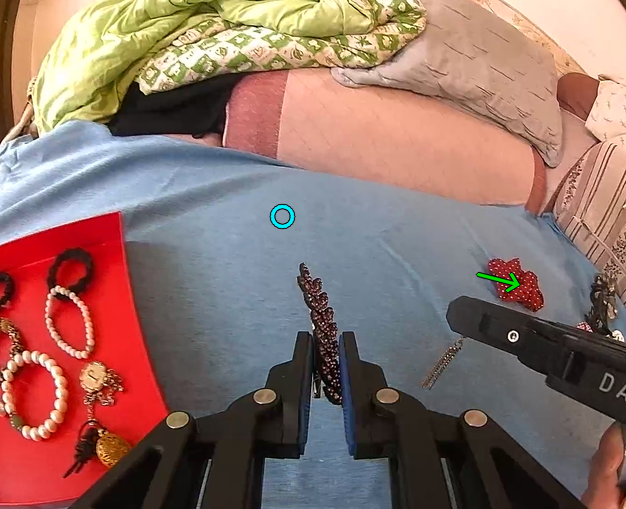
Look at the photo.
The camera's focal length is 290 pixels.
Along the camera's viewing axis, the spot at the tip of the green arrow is 304 mm out.
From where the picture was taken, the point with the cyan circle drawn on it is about 348 mm away.
